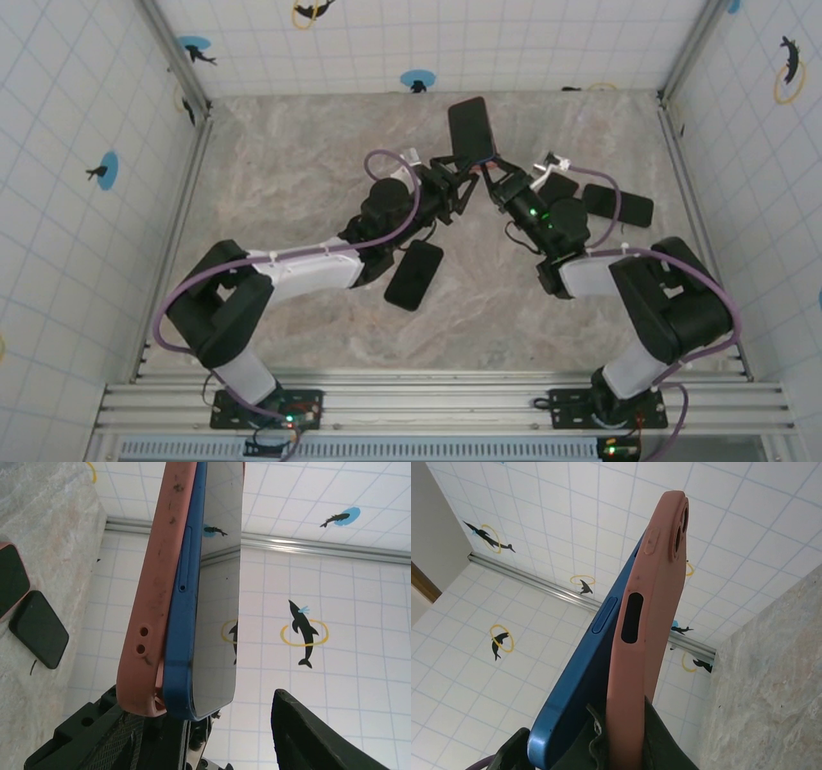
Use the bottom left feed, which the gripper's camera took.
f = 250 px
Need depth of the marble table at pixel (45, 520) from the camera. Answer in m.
0.392
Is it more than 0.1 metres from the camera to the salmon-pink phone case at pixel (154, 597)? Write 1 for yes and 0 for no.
0
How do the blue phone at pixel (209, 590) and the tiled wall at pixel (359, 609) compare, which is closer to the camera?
blue phone
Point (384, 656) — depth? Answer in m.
0.686
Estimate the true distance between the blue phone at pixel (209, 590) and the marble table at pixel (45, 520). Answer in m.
0.429
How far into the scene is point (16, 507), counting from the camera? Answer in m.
0.329
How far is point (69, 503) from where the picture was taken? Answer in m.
0.459
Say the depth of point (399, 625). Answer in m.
0.714
